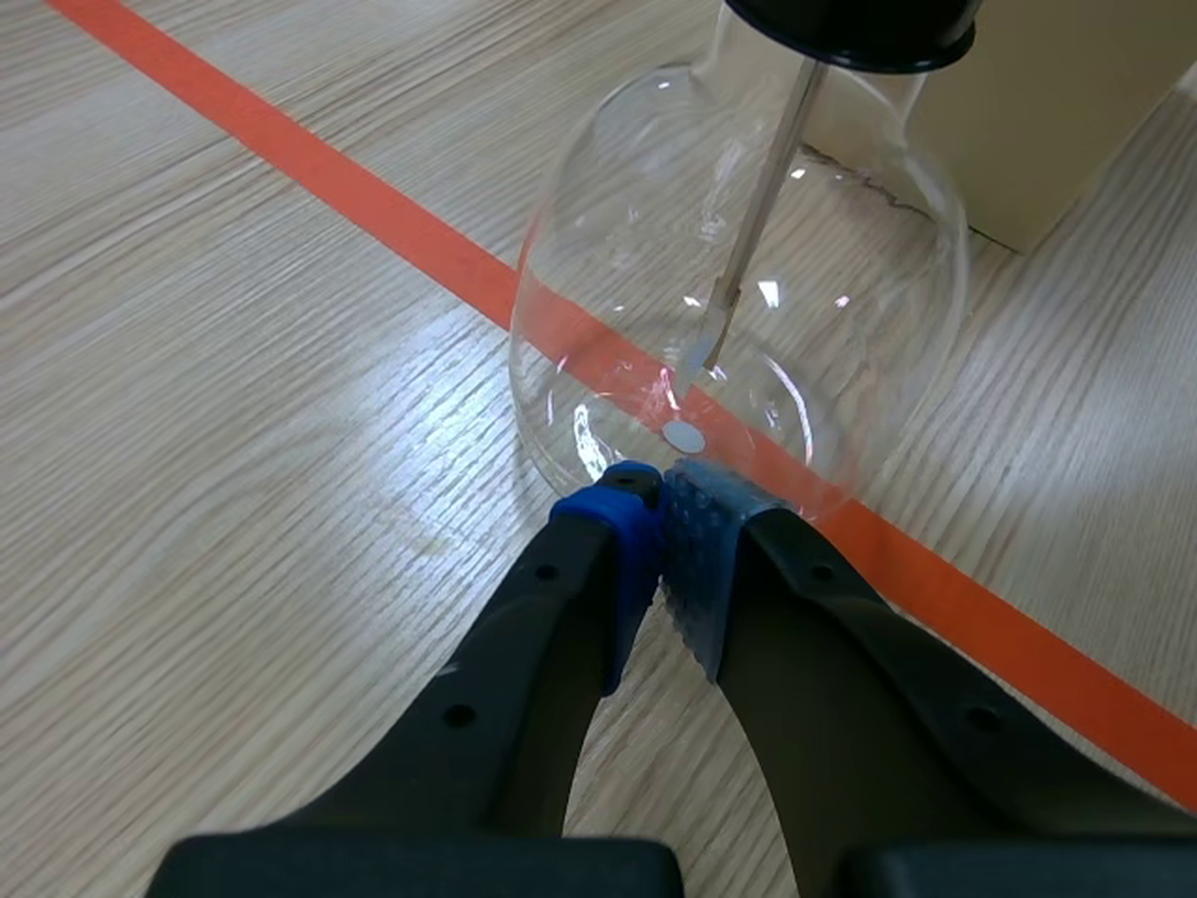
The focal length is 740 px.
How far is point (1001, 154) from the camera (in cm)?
24.1
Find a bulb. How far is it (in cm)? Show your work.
Location: (795, 393)
Edges: (540, 204), (930, 377)
Size in pixels = √((930 − 540)² + (377 − 204)²) = 427 px
True size ≈ 13.3 cm
Distance = focal length × true size / size in pixels = 740 × 13.3 / 427 = 23.0 cm
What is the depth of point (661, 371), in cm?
20.7
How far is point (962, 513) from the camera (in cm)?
20.2
